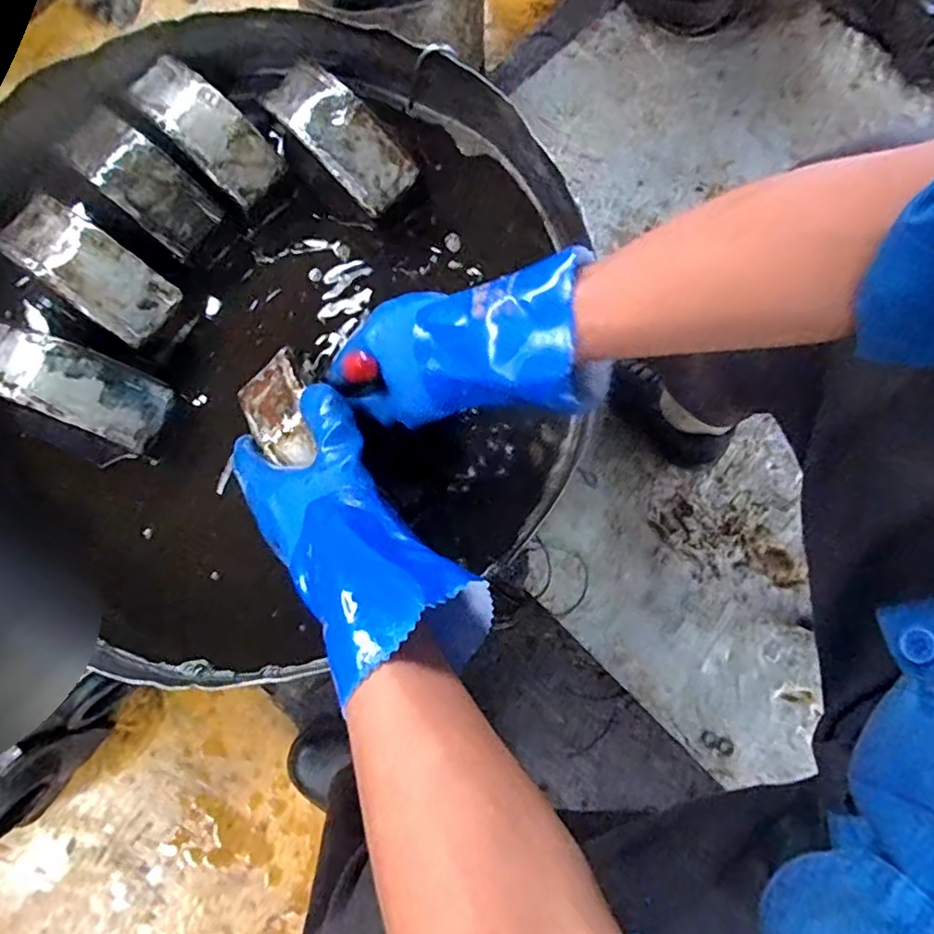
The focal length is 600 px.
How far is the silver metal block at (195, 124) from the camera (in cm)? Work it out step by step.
Endpoints: (146, 71), (270, 188)
Real span ≈ 14.8 cm
Apparent span = √((270 - 146)² + (188 - 71)²) = 170 px
Distance = focal length · real span / apparent span = 600 · 14.8 / 170 = 52.2 cm
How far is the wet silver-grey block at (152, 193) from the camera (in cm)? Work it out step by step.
Endpoints: (80, 127), (207, 237)
Real span ≈ 14.3 cm
Apparent span = √((207 - 80)² + (237 - 127)²) = 168 px
Distance = focal length · real span / apparent span = 600 · 14.3 / 168 = 51.1 cm
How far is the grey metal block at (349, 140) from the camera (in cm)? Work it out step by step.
Endpoints: (279, 83), (397, 201)
Real span ≈ 14.3 cm
Apparent span = √((397 - 279)² + (201 - 83)²) = 167 px
Distance = focal length · real span / apparent span = 600 · 14.3 / 167 = 51.4 cm
